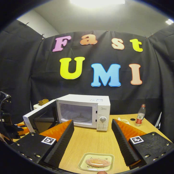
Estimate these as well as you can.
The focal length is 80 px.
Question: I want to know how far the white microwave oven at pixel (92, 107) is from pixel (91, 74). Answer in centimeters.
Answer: About 51.0 centimeters, straight-line.

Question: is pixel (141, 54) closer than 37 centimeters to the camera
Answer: No.

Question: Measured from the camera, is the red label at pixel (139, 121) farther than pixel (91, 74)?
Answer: No.

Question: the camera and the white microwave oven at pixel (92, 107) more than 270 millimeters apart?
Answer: Yes.

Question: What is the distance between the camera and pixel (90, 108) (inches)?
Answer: The depth is 20.5 inches.

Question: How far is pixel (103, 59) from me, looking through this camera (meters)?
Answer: Roughly 0.852 meters from the viewpoint.

